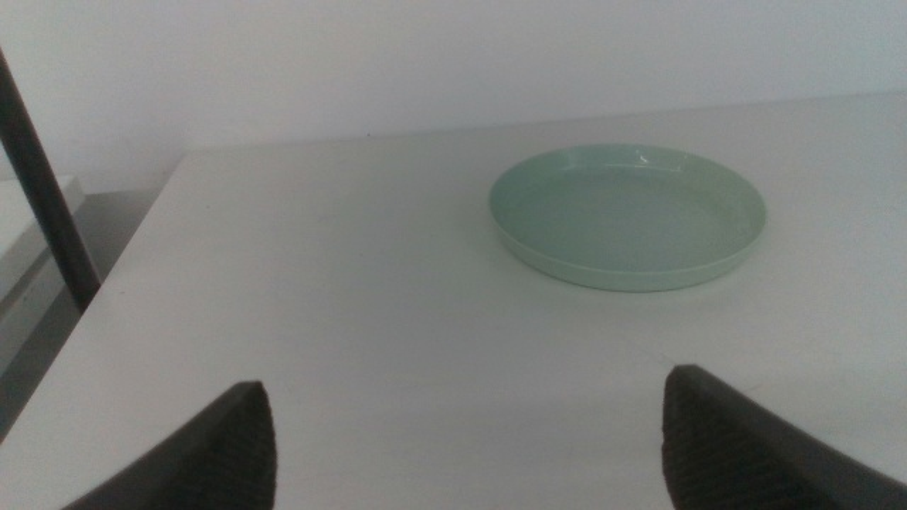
left or right of the gripper, the green bowl @ 631,218? Reply in plain English. -> That's right.
what sideways move puts the gripper in line with the dark pole @ 26,155? Answer in centimetres. Reply in plain English. -> Close to 25.7 cm to the left.
What's the forward offset of the dark pole @ 26,155 from the fingertips along the tool axis? Answer in centimetres. Reply in plain English. -> 28.1 cm or so.
